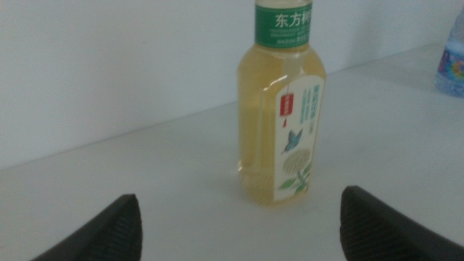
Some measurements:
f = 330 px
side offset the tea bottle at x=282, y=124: Right: 3 centimeters
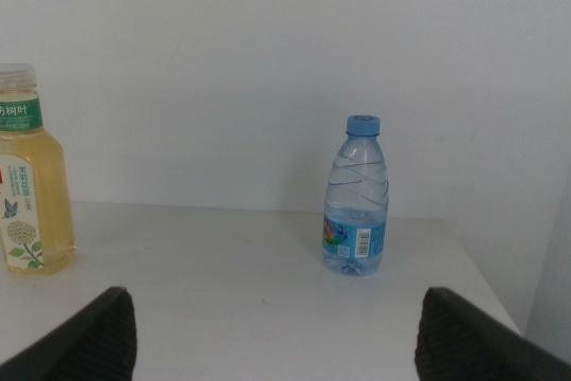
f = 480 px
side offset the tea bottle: Left: 22 centimeters
